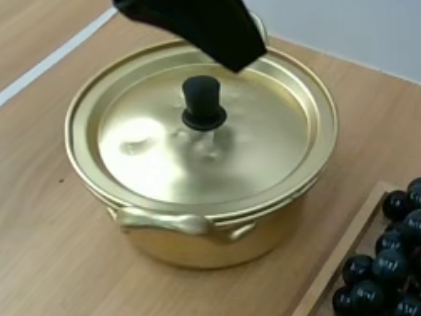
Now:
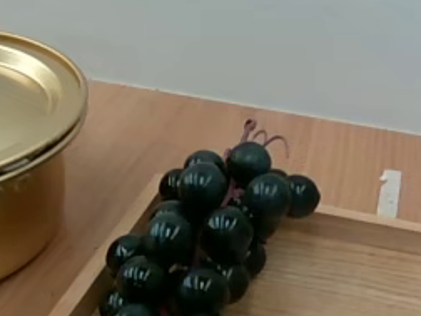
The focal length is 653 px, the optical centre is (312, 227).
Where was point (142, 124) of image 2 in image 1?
[367, 109]
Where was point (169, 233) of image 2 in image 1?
[391, 266]
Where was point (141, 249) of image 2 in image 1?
[369, 273]
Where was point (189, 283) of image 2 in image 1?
[401, 307]
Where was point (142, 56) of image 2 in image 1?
[373, 42]
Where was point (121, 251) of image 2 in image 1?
[354, 268]
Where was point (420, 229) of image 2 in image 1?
out of view
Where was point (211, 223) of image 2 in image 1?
out of view
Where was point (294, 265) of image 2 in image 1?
out of view
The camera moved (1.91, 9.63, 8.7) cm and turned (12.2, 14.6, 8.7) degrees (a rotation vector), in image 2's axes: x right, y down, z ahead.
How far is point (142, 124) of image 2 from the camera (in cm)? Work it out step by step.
In image 1: (367, 109)
Lens distortion: small
Corrected for the turn = (367, 109) rotated by (-12.2, -14.6, -8.7) degrees = (192, 255)
Disparity in y = 255 - 124 = 131 px
Pixels from centre = 255 - 227 = 28 px
Depth = (focal length * move down - pixels from centre * move ahead) / disparity = (653 * 9.63 - 28 * 8.7) / 131 = (6288.39 - 243.6) / 131 = 6044.79 / 131 = 46.1 cm
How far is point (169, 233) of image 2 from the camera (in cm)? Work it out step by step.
In image 1: (391, 266)
Lens distortion: small
Corrected for the turn = (391, 266) rotated by (-12.2, -14.6, -8.7) degrees = (240, 410)
Disparity in y = 410 - 233 = 177 px
Pixels from centre = 410 - 227 = 183 px
Depth = (focal length * move down - pixels from centre * move ahead) / disparity = (653 * 9.63 - 183 * 8.7) / 177 = (6288.39 - 1592.1) / 177 = 4696.29 / 177 = 26.5 cm
